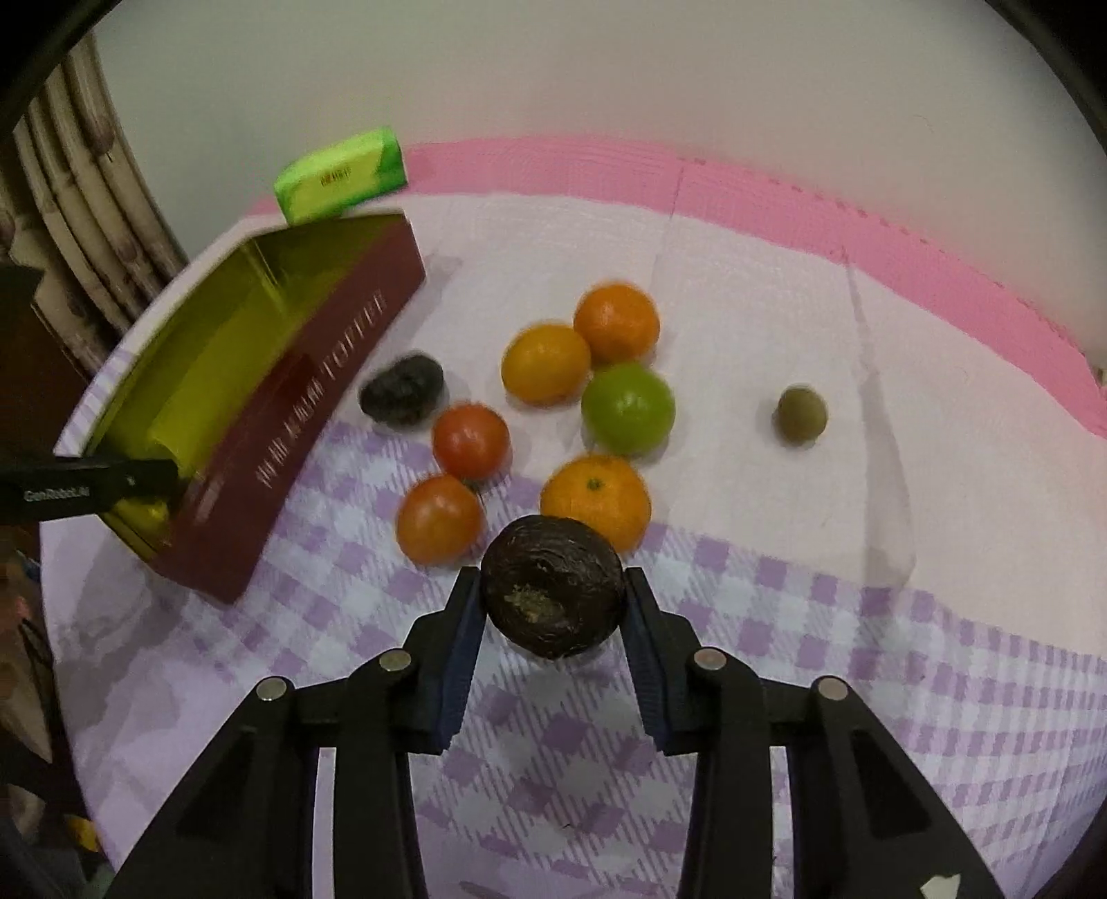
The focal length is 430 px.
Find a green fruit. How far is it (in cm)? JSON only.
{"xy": [628, 407], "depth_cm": 15.0}
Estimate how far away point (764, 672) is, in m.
0.126
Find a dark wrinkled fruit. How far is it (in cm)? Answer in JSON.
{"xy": [551, 579], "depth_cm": 10.2}
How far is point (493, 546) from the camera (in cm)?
11.1
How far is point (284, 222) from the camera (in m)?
0.355
